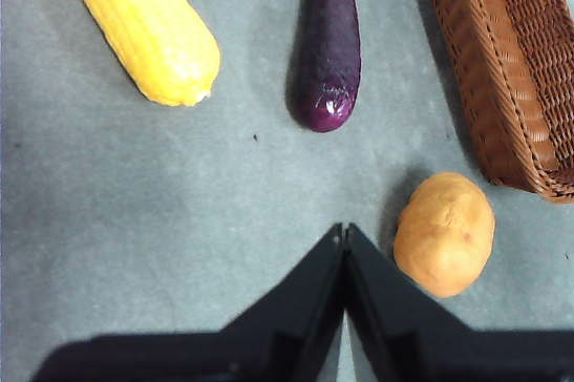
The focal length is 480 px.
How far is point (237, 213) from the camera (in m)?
0.26
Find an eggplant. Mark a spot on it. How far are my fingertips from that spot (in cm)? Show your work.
Where the fingertips would meet: at (343, 239), depth ≈ 13.3 cm
Eggplant: at (330, 61), depth ≈ 30.3 cm
Forward = object depth - fingertip depth = 30.3 - 13.3 = 17.0 cm
Right of the fingertips ≈ -0.9 cm
Down from the fingertips ≈ -7.9 cm
Total distance = sqrt(forward^2 + right^2 + down^2) = sqrt(17.0^2 + (-0.9)^2 + (-7.9)^2) = 18.8 cm
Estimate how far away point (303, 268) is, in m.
0.10
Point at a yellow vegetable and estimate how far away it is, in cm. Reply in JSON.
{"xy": [162, 42], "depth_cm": 22.9}
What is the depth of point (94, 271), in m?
0.21
